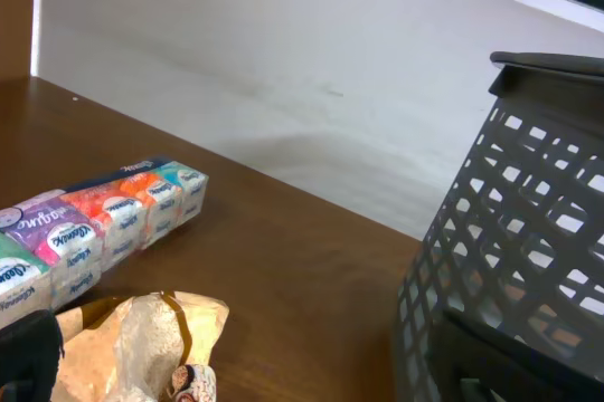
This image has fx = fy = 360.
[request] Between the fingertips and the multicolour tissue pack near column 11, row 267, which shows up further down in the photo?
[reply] The fingertips
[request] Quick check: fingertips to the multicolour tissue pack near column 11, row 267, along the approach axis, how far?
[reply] 4.5 in
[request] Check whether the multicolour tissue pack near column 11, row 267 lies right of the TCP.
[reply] No
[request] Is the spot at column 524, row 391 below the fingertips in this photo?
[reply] Yes
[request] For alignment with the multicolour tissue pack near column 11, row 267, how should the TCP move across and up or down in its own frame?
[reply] Left 6.0 in / down 2.5 in
